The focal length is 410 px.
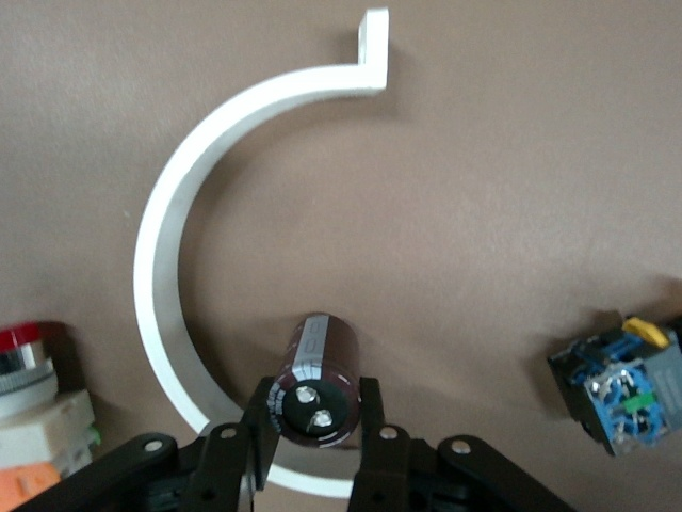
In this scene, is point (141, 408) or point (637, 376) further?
point (141, 408)

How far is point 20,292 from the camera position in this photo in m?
0.167

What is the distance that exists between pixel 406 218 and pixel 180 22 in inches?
4.58

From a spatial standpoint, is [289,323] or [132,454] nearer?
[132,454]

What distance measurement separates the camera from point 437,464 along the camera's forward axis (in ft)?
0.364

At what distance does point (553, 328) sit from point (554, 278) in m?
0.022

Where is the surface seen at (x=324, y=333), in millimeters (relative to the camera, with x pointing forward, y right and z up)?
(152, -7, -27)

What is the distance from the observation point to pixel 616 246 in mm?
176

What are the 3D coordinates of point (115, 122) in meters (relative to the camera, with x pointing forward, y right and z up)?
(0.161, -0.090, 0.054)

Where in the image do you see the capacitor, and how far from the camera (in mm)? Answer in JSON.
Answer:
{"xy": [317, 378], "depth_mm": 126}

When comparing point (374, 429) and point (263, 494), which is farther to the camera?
point (263, 494)

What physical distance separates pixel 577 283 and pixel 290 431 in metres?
0.134

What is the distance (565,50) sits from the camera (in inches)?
6.51

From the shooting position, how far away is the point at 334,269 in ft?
0.563

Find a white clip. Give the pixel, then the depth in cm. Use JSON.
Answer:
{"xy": [158, 268], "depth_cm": 14.9}

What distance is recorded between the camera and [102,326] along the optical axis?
170 mm

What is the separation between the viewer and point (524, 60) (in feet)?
0.542

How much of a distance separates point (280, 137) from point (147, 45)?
6.2cm

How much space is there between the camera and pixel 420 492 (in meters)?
0.107
